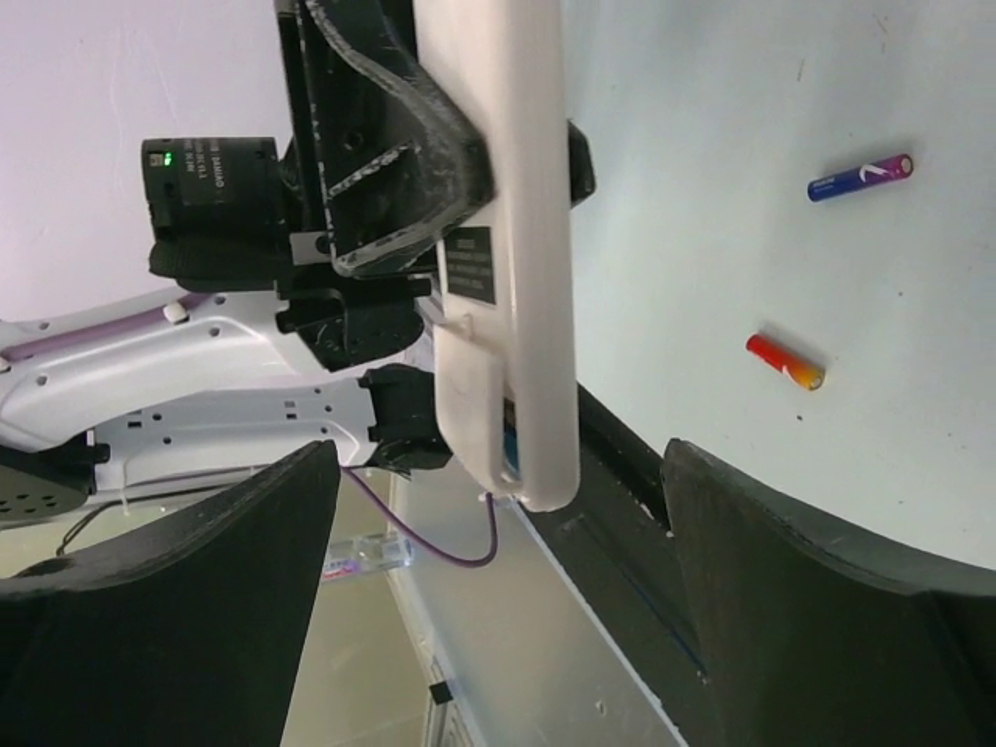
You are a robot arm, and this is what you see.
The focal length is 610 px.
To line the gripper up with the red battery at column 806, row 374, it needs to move 149 mm right.
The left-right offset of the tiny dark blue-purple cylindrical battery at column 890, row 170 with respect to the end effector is 162 mm right.
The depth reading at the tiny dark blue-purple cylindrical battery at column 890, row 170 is 251 mm.
